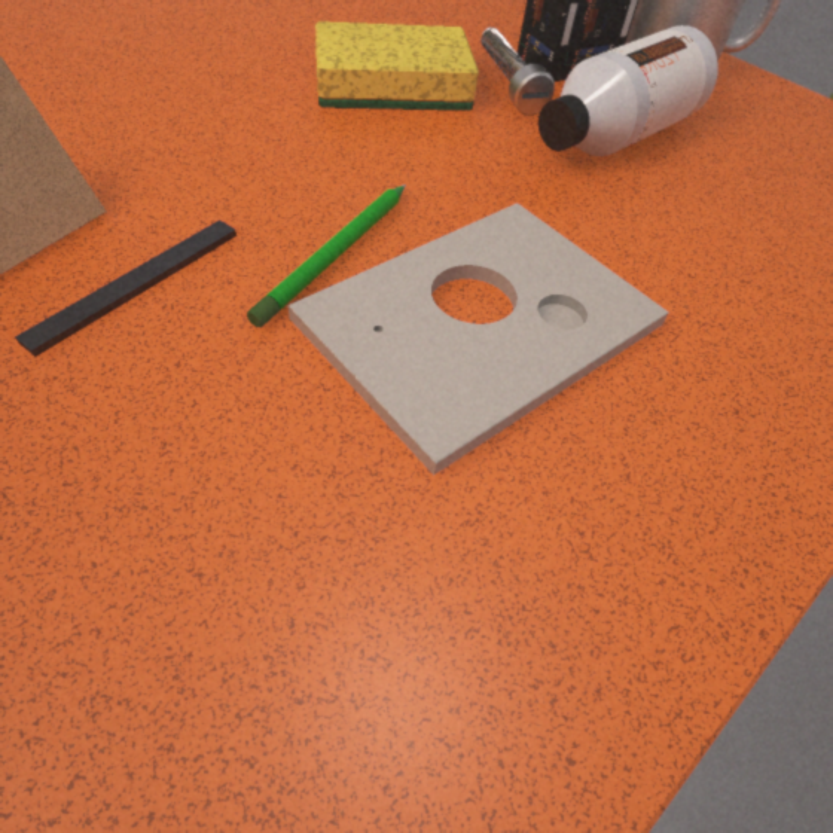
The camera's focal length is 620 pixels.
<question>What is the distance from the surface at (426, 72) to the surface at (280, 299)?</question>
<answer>~0.23 meters</answer>
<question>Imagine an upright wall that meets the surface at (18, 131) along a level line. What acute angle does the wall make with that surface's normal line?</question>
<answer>~60 deg</answer>
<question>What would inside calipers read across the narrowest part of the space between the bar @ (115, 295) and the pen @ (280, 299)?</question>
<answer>~0.05 meters</answer>
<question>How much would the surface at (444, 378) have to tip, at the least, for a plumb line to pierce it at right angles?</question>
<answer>~0 deg</answer>
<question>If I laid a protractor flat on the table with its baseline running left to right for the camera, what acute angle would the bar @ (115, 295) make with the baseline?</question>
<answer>~53 deg</answer>
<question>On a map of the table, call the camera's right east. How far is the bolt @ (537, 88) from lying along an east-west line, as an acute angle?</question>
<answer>~74 deg</answer>
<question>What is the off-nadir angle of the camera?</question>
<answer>~37 deg</answer>
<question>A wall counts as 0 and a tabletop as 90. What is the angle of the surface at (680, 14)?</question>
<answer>~1 deg</answer>
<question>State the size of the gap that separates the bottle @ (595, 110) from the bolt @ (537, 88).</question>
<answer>~0.02 meters</answer>
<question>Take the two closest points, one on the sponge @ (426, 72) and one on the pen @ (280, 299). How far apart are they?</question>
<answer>~0.10 meters</answer>
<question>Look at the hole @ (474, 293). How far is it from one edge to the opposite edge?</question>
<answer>~0.04 meters</answer>
